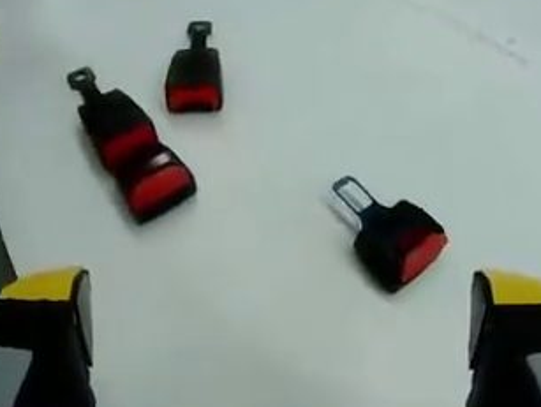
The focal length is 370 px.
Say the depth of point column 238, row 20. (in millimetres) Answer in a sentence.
Relative to the camera, point column 238, row 20 sits at a depth of 447 mm.

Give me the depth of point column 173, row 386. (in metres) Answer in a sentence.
In this image, the depth of point column 173, row 386 is roughly 0.203 m.

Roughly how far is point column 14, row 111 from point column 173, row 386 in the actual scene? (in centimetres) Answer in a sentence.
From point column 14, row 111 to point column 173, row 386 it is 31.7 cm.

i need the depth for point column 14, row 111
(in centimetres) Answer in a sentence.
The depth of point column 14, row 111 is 32.4 cm.

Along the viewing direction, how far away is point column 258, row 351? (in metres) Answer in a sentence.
Relative to the camera, point column 258, row 351 sits at a depth of 0.221 m.

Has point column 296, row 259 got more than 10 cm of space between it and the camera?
Yes

